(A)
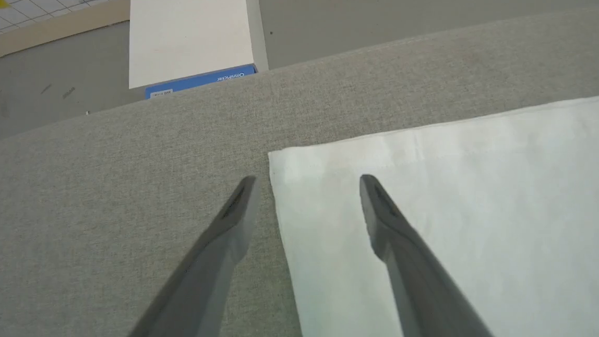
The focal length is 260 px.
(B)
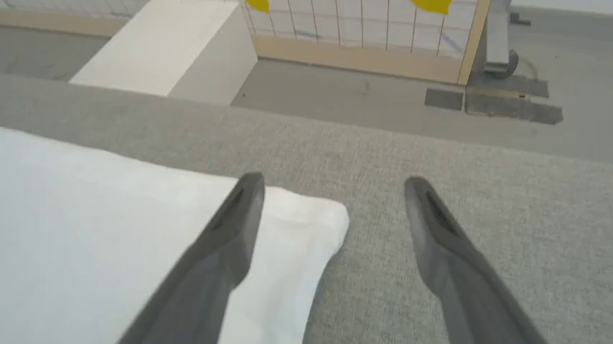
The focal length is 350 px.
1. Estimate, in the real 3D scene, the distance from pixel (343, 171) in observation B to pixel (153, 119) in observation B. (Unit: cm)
14.8
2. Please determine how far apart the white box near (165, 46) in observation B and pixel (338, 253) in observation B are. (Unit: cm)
64.7
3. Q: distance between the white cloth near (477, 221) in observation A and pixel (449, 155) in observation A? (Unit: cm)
4.1
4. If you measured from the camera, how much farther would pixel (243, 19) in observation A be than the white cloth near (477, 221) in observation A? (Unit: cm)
30.2
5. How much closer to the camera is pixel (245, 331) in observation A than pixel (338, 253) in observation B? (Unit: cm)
2.9
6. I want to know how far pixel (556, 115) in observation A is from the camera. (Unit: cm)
15.2
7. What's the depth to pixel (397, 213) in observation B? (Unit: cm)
18.7
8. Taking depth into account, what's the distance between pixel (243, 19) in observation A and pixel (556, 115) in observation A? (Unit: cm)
45.3
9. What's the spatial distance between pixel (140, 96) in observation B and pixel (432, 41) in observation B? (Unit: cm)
55.0
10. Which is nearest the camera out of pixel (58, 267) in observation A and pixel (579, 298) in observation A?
pixel (579, 298) in observation A
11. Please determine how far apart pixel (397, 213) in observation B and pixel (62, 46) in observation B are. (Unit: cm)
118.0
